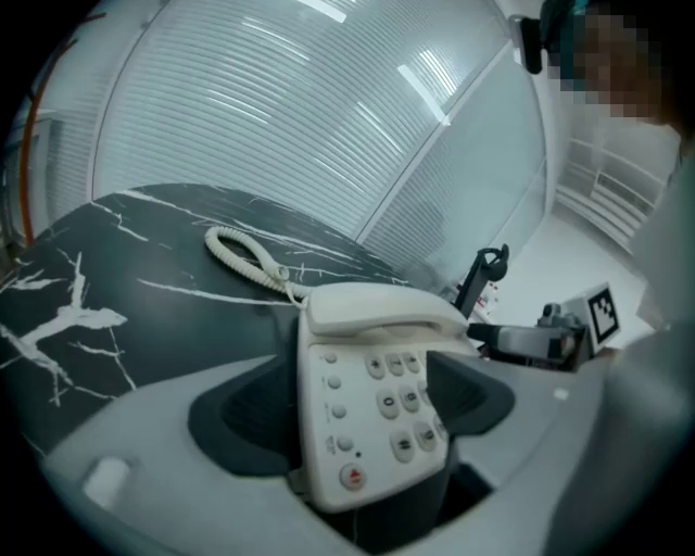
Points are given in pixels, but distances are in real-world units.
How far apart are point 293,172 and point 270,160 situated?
0.08 meters

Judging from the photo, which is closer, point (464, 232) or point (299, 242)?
point (299, 242)

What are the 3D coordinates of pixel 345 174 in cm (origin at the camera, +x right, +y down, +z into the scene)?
(-1.5, -36.1, 52.1)

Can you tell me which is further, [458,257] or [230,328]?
[458,257]

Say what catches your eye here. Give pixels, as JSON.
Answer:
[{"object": "keypad", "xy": [397, 397]}, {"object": "handset", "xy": [380, 311]}]

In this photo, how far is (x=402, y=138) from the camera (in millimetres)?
492

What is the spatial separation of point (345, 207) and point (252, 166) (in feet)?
1.15

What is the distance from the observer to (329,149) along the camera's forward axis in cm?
45.2

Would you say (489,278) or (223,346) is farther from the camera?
(489,278)

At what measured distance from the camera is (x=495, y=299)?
103.4 cm

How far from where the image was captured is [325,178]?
19.95 inches

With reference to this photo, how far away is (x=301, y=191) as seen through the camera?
1.654 feet

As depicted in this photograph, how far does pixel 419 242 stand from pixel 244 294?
0.88 metres

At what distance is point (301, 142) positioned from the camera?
0.41 meters

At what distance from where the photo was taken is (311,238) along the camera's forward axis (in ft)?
1.19

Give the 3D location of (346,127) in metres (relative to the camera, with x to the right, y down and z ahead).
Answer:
(-0.011, -0.487, 0.424)

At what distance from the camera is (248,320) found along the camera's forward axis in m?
0.12

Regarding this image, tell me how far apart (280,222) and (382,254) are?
22.19 inches
